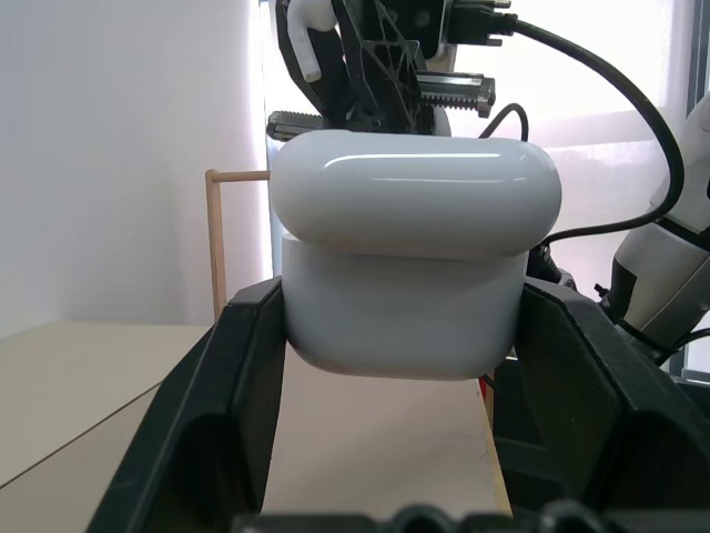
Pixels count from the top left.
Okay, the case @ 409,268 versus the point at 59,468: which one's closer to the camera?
case @ 409,268

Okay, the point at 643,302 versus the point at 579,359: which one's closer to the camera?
point at 579,359

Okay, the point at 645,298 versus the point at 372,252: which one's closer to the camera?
point at 372,252

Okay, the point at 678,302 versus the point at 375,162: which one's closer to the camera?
point at 375,162

